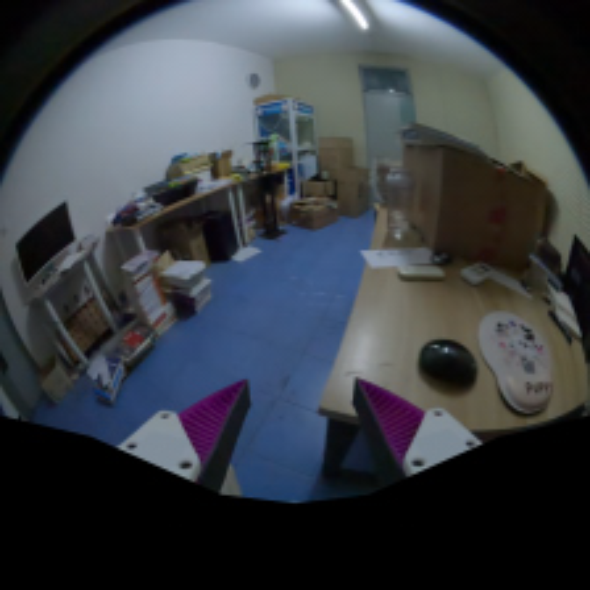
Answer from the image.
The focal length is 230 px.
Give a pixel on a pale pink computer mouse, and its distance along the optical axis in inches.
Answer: pale pink computer mouse not found
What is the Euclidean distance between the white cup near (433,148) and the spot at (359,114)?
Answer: white cup not visible
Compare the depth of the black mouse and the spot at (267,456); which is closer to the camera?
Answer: the black mouse
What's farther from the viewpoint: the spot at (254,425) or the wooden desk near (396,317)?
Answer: the spot at (254,425)
